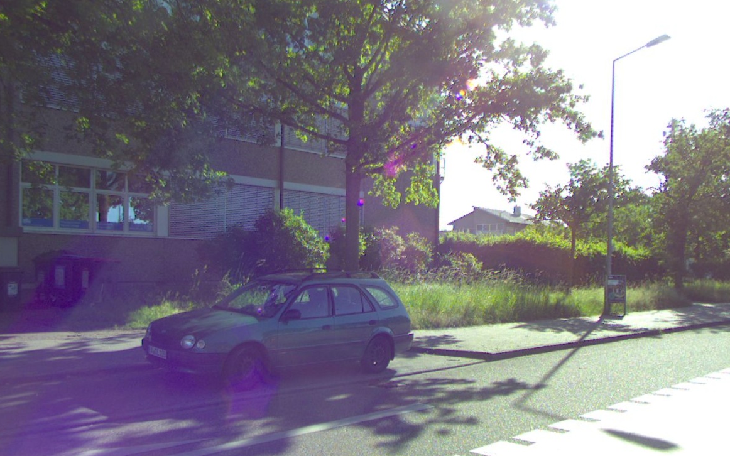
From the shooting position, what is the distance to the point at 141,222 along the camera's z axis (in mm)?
20846

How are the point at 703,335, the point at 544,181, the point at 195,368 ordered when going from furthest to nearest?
the point at 544,181
the point at 703,335
the point at 195,368

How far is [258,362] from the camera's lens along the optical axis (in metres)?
7.74

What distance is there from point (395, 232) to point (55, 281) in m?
17.7

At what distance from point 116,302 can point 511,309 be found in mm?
10613

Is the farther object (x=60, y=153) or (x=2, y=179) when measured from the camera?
(x=60, y=153)

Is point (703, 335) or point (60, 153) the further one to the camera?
point (60, 153)

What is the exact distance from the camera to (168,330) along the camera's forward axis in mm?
7544

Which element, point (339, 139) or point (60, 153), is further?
point (60, 153)

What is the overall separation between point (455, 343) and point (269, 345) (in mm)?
5063

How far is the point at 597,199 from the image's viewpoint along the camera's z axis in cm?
2397

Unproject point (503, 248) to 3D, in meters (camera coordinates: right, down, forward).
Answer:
(6.31, 0.96, 29.92)

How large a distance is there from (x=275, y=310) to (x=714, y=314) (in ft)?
61.1

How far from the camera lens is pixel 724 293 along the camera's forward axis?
3240 cm

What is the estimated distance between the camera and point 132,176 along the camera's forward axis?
870 cm

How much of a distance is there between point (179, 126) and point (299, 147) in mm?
17156

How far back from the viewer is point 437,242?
33.0 m

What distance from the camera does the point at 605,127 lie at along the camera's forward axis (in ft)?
58.7

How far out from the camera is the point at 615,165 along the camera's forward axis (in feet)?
79.3

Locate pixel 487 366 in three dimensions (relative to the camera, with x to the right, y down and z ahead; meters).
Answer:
(1.93, 2.14, 10.15)

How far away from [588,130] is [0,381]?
15.3 meters

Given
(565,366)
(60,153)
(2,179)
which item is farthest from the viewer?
(60,153)

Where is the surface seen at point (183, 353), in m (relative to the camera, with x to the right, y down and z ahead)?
(-2.17, 1.44, 7.18)
